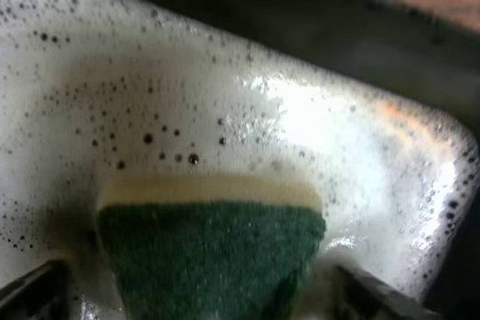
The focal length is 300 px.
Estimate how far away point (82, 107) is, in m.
0.082
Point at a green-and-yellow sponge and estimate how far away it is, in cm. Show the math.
Pixel: (209, 242)
Edges: (101, 250), (317, 250)
Span in the image = 317 - 101 = 216 px
Real span ≈ 5.7 cm
Distance = focal length · real span / span in the image = 300 · 5.7 / 216 = 7.9 cm
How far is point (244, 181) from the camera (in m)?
0.081
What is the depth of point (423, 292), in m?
0.088
